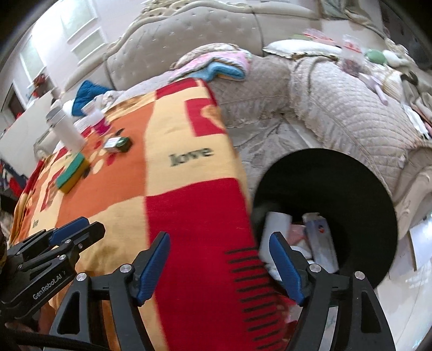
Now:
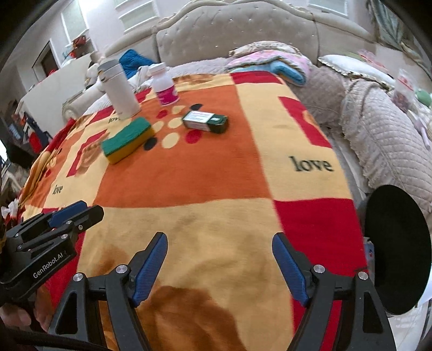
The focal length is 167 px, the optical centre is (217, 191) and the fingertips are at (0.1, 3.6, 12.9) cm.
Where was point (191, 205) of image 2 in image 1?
[98, 213]
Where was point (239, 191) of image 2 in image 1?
[125, 195]
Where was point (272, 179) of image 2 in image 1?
[149, 179]
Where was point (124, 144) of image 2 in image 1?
[69, 177]
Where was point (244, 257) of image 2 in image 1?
[121, 244]
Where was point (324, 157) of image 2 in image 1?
[206, 144]
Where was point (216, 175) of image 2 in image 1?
[116, 186]
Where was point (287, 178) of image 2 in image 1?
[162, 175]
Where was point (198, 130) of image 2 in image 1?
[114, 153]
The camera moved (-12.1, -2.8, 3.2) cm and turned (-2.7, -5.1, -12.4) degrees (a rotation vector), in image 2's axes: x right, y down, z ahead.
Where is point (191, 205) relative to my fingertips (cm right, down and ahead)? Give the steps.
In image 1: (98, 213)
Lens distortion: too large to triangulate
Estimated depth ≈ 17.2 cm
Right of the camera = (x - centre x) * depth / focal length = (191 - 217) * 17.2 / 167 = -2.7 cm
Down from the camera = (y - centre y) * depth / focal length = (205 - 191) * 17.2 / 167 = 1.4 cm
Offset = (right, down, depth) - fingertips = (-2.7, 1.4, 17.2) - (0.1, 3.6, 12.9) = (-2.8, -2.2, 4.3) cm
Between the fingers? no
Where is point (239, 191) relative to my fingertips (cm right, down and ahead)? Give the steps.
In image 1: (125, 195)
Lens distortion: too large to triangulate
Estimated depth ≈ 17.1 cm
Right of the camera = (x - centre x) * depth / focal length = (239 - 217) * 17.1 / 167 = 2.3 cm
Down from the camera = (y - centre y) * depth / focal length = (191 - 191) * 17.1 / 167 = 0.0 cm
Offset = (right, down, depth) - fingertips = (2.3, 0.0, 17.1) - (0.1, 3.6, 12.9) = (2.2, -3.6, 4.2) cm
Between the fingers? no
